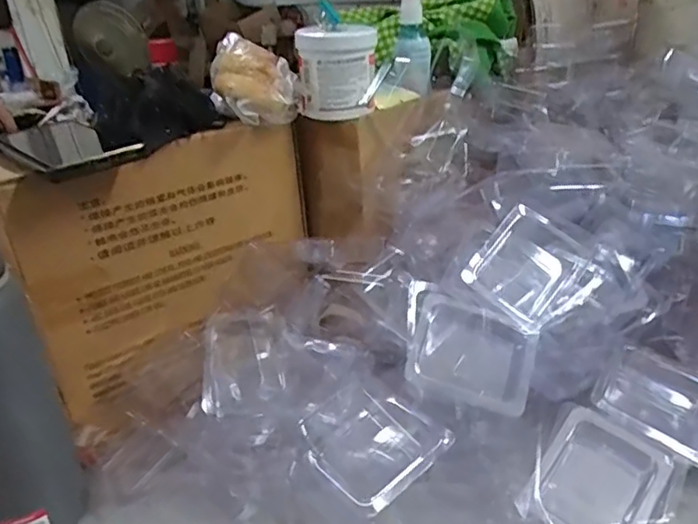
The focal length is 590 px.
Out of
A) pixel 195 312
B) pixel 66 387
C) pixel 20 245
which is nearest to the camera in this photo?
pixel 20 245

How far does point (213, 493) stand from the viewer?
49.1cm

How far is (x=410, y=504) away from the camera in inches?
18.58

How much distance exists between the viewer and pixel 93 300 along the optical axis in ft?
1.73

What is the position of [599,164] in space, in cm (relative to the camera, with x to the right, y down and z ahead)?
(23.7, -9.2, 55.6)

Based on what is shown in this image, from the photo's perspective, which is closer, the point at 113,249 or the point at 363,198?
the point at 113,249

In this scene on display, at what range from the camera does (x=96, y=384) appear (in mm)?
550

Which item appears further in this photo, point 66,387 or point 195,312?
point 195,312

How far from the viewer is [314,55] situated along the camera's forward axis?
1.809 ft

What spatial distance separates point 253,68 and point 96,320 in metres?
0.28

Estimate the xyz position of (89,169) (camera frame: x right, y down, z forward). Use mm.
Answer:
(-201, -71, 454)

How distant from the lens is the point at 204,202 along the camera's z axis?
1.849ft

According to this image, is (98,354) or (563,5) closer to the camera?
(98,354)

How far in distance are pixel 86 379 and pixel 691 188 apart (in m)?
0.58

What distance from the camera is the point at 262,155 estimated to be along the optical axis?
595 millimetres

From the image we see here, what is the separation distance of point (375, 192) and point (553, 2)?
1.179ft

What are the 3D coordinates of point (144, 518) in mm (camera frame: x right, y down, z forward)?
(-167, 209, 479)

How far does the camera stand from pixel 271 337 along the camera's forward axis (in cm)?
52.7

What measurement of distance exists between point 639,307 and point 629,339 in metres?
0.03

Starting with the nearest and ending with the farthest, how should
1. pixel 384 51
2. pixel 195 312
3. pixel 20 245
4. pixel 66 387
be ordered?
1. pixel 20 245
2. pixel 66 387
3. pixel 195 312
4. pixel 384 51

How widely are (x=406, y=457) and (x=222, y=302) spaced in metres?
0.25

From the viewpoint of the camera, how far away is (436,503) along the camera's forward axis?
18.93 inches

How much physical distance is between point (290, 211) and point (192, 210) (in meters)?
0.11
